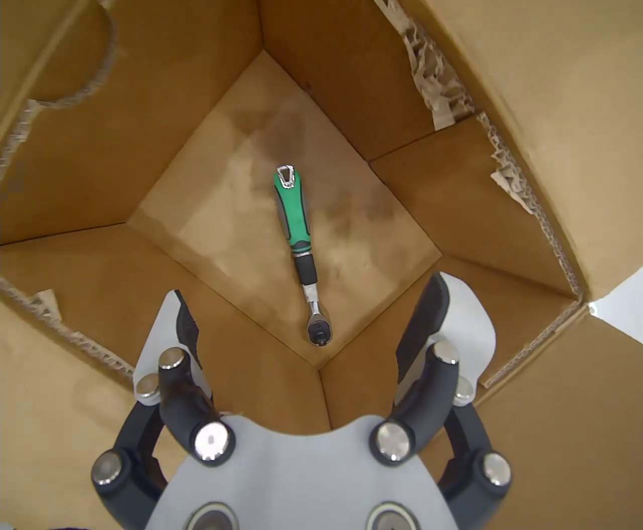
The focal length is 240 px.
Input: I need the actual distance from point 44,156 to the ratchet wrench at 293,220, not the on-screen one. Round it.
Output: About 7 inches
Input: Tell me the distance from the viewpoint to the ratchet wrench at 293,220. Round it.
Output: About 10 inches
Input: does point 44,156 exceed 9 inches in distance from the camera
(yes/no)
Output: No
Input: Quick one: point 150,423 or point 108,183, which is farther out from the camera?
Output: Point 108,183
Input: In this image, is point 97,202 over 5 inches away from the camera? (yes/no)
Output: Yes
